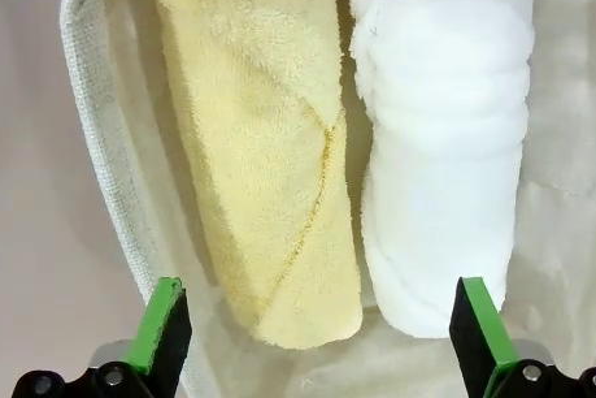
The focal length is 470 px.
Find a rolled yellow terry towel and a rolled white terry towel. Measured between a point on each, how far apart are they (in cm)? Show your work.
Rolled yellow terry towel: at (255, 117), depth ≈ 18.5 cm
Rolled white terry towel: at (447, 145), depth ≈ 19.5 cm
Offset in the image plane ≈ 8.0 cm
Depth offset = 19.5 - 18.5 = 1.0 cm
Total distance = sqrt(offset in the image plane^2 + depth offset^2) = sqrt(8.0^2 + 1.0^2) = 8.1 cm
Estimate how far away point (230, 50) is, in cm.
17.0
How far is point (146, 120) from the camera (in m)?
0.165
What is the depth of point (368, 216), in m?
0.248
